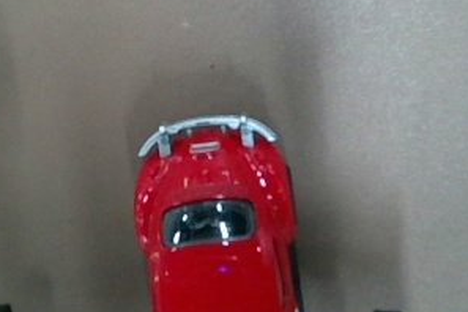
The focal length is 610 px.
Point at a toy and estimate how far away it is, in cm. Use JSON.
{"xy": [215, 202], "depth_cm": 14.6}
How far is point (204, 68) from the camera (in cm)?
18.1
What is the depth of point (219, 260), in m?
0.141
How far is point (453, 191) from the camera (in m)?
0.183
